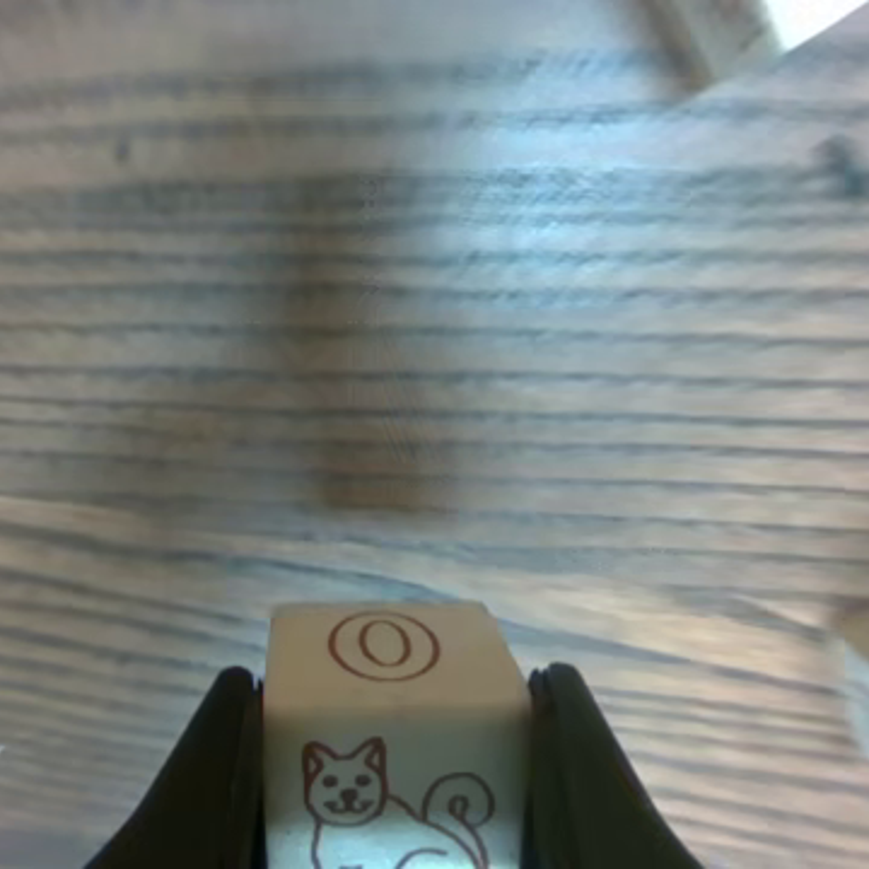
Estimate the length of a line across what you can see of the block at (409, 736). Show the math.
Real size ≈ 2.8 cm
Endpoints: (264, 736), (527, 736)
Apparent size = 527 - 264 = 263 px
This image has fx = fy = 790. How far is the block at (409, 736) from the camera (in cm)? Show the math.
Distance from the camera = focal length * real size / apparent size = 790 * 2.8 / 263 = 8.4 cm
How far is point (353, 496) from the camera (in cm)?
14.8
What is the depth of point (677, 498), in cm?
14.9
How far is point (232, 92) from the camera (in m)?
0.133
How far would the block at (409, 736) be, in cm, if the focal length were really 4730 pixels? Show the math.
Distance from the camera = focal length * real size / apparent size = 4730 * 2.8 / 263 = 50.4 cm
